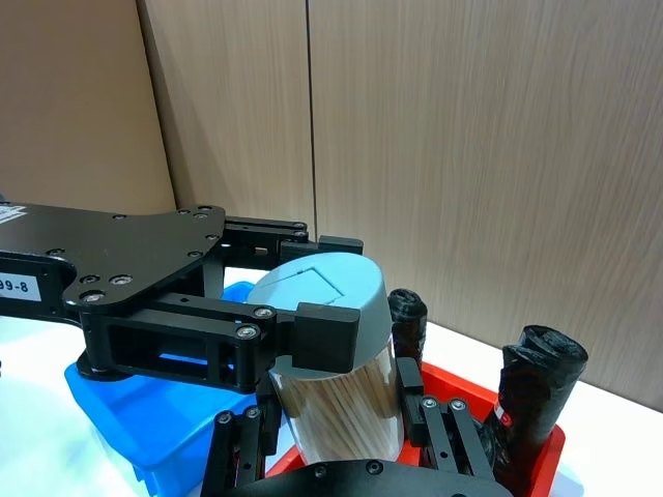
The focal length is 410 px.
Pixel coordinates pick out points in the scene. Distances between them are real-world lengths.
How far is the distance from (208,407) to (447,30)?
50.0cm

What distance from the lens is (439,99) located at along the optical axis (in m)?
0.480

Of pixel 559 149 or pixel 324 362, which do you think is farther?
pixel 559 149

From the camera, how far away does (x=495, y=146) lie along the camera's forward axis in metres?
0.460

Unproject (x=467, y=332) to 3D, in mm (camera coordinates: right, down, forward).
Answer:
(195, 118, 573)

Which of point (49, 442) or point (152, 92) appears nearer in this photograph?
point (49, 442)

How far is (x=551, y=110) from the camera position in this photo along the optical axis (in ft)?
1.352

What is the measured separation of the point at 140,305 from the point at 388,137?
0.476 m

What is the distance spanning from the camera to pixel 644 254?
406 mm

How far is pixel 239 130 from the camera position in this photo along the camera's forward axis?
0.716 metres

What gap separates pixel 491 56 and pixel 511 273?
0.826 feet

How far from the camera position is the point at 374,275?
133 millimetres

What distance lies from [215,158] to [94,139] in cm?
22.0

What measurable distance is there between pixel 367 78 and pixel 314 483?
1.684ft

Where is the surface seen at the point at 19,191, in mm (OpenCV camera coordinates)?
(-517, -97, 672)

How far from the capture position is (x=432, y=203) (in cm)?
53.5

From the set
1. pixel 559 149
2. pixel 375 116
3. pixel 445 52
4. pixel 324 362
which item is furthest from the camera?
pixel 375 116

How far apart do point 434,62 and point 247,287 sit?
1.212ft

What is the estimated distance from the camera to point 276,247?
0.186 m

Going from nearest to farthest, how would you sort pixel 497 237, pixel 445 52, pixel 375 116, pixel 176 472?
pixel 176 472, pixel 445 52, pixel 497 237, pixel 375 116

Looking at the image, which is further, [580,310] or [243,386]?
[580,310]

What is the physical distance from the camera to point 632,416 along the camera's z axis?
446 millimetres

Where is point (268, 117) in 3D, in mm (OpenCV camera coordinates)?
(-98, -214, 661)
